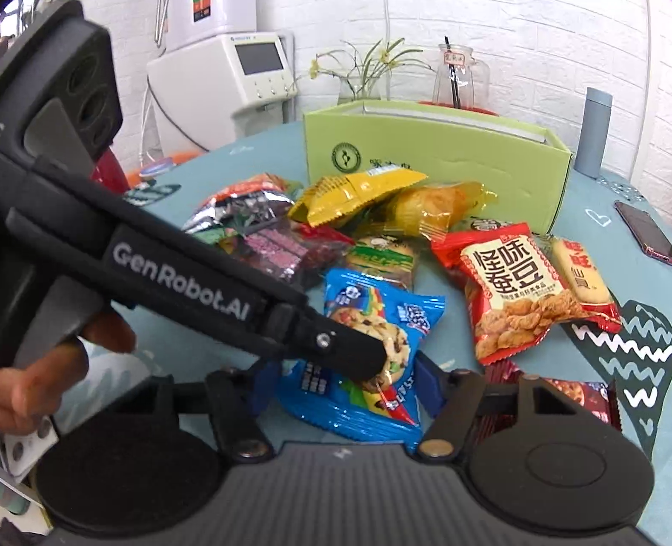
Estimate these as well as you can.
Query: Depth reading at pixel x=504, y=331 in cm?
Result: approximately 15.5 cm
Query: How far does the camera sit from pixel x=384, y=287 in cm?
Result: approximately 17.7 cm
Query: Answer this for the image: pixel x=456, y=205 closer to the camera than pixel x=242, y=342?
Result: no
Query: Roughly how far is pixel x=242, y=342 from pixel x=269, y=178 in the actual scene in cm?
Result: approximately 19.2 cm
